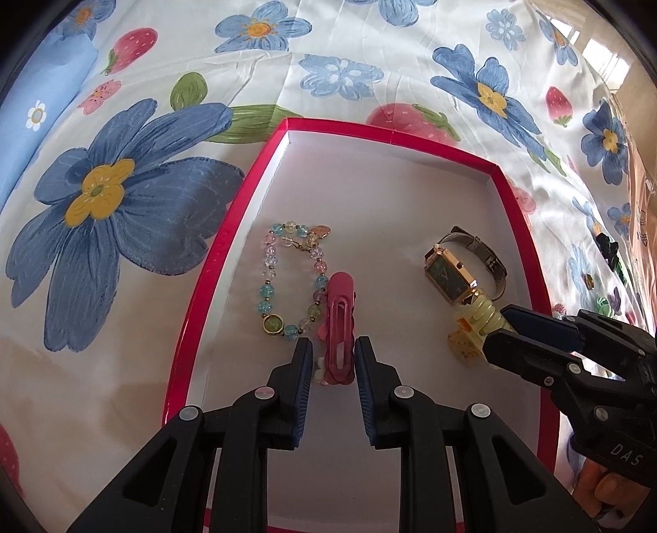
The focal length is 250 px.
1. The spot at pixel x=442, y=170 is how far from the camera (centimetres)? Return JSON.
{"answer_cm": 20.8}
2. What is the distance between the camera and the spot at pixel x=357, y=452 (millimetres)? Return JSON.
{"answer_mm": 107}
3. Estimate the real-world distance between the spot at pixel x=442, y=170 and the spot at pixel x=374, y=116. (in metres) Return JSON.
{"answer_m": 0.105}
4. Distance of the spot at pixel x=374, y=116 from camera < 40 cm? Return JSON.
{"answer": true}
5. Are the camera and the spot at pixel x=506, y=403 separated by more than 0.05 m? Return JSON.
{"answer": true}
